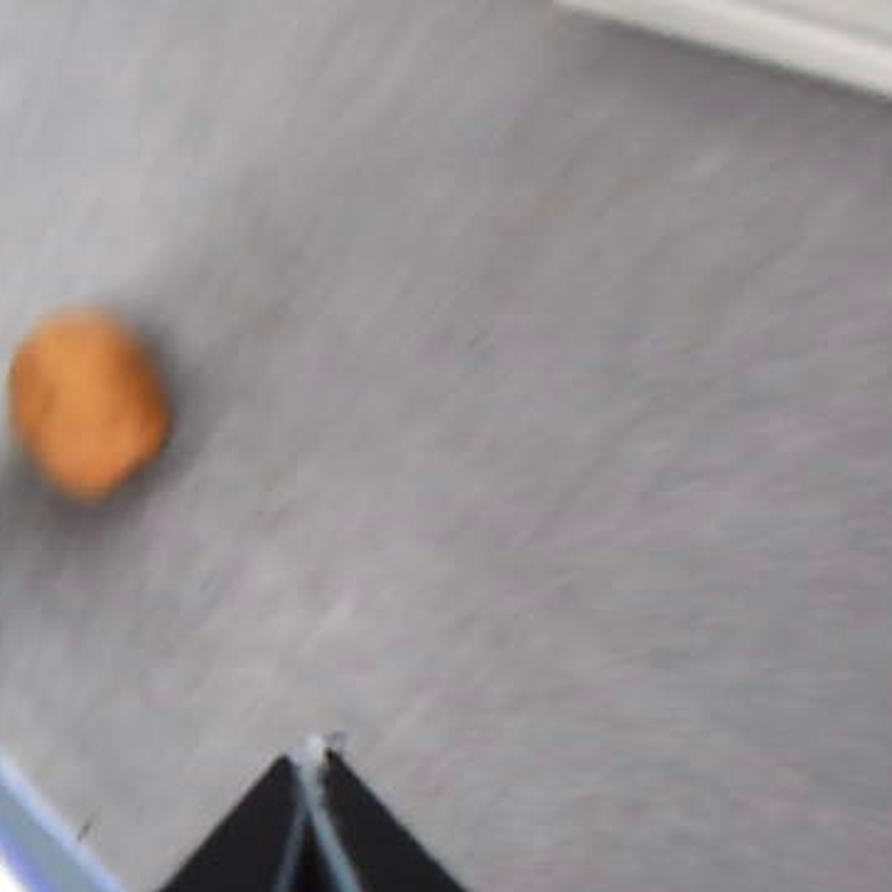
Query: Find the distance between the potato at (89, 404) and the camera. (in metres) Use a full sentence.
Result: The distance between the lens and the potato at (89, 404) is 0.458 m.
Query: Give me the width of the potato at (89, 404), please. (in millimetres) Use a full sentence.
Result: The width across the potato at (89, 404) works out to 73 mm.
